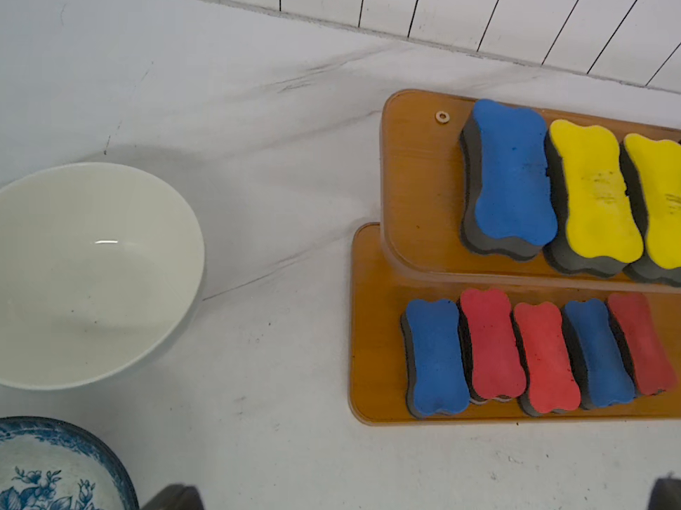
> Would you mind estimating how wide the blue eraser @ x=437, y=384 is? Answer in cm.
About 3.5 cm.
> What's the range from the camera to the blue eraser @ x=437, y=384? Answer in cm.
About 29.1 cm.
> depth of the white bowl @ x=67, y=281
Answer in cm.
About 28.9 cm.
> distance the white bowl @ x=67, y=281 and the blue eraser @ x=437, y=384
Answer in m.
About 0.235 m.
